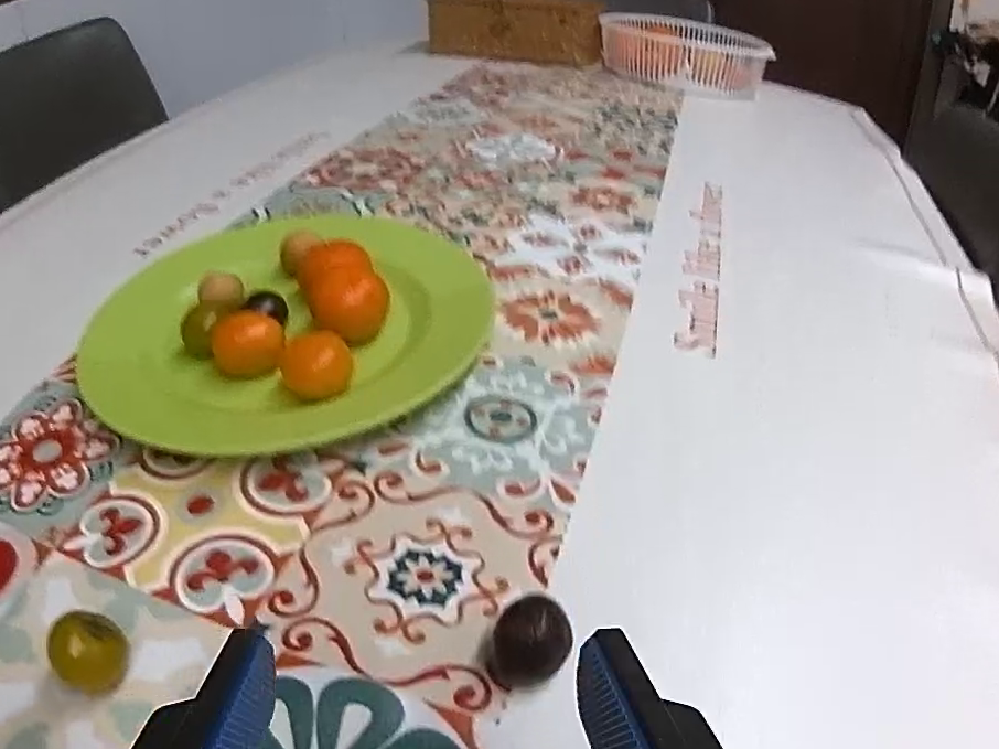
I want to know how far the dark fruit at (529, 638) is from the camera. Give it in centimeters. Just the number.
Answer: 20.2
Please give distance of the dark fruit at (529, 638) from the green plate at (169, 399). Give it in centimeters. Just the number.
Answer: 20.3
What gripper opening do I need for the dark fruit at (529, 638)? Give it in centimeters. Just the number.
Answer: 2.5
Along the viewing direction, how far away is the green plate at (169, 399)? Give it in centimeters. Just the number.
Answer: 30.6
